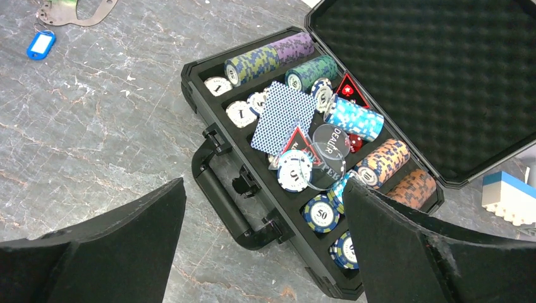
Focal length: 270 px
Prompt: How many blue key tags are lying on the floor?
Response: There is one blue key tag.

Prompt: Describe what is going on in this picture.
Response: An open black carry case full of colourful poker chips sits on a grey, marbled surface, with playing cards and a clear round dealer button lying on top of the chips. A blue key tag and part of a metal object are at the upper left, and a white and blue block-like item is at the right. Two dark gripper fingers reach in from the bottom of the view.

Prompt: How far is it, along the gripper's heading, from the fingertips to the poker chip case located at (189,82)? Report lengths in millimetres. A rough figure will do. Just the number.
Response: 194

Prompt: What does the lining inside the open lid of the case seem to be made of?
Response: It seems to be made of dark, textured foam.

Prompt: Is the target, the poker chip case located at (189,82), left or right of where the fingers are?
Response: left

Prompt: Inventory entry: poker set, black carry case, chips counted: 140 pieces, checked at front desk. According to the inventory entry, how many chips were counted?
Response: 140 pieces

